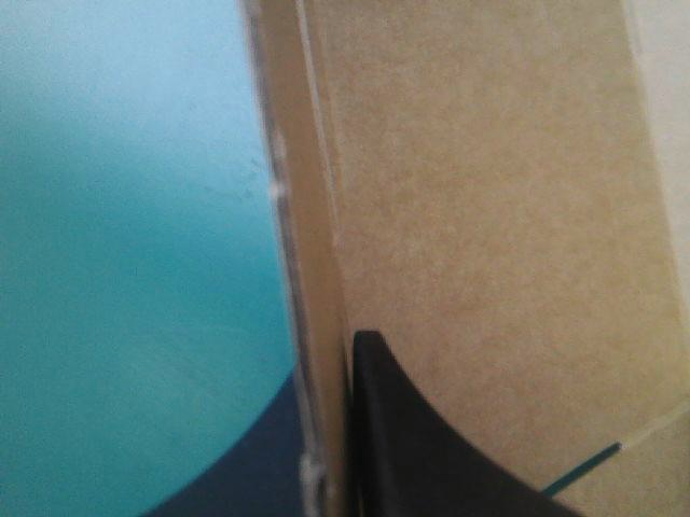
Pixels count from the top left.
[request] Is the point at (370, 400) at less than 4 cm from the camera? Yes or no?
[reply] No.
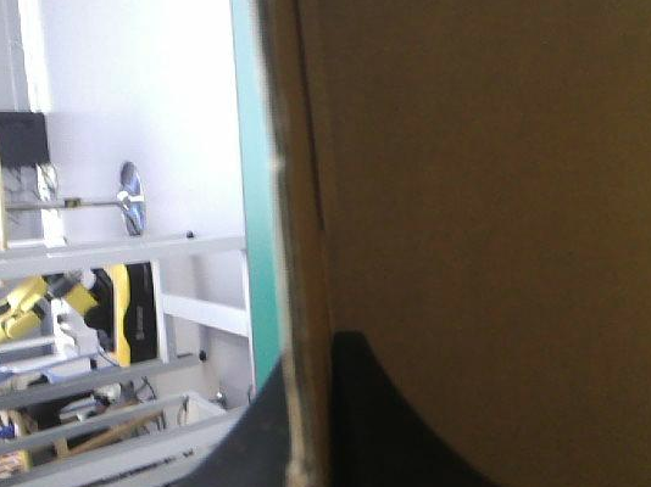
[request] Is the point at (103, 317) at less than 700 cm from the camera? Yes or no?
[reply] Yes.
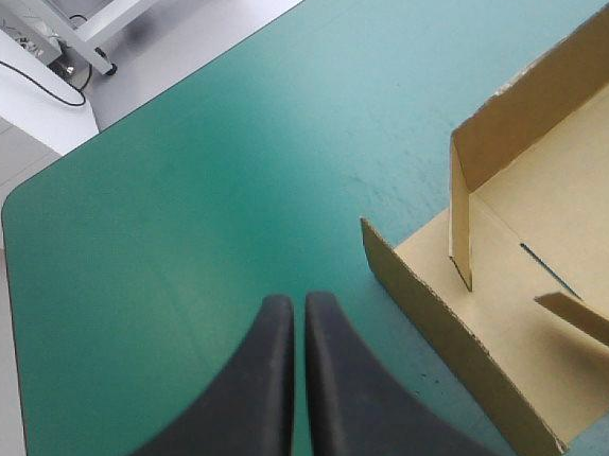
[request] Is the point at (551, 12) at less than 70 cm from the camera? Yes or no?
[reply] Yes.
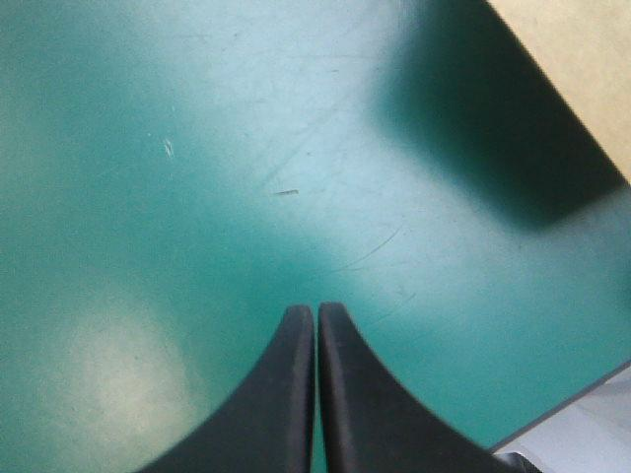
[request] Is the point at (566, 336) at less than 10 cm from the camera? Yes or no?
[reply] No.
